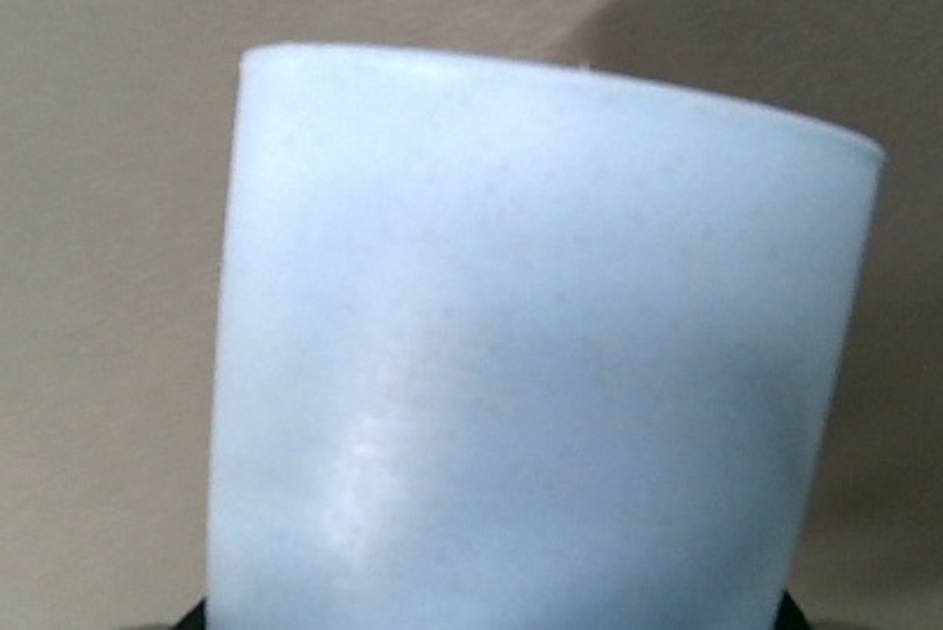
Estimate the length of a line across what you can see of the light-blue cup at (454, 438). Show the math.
True size ≈ 6.7 cm
Opposite edges: (213, 418), (812, 468)
Apparent size = √((812 − 213)² + (468 − 418)²) = 601 px
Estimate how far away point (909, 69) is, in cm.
14.2
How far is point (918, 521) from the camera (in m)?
0.167
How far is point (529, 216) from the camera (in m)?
0.077
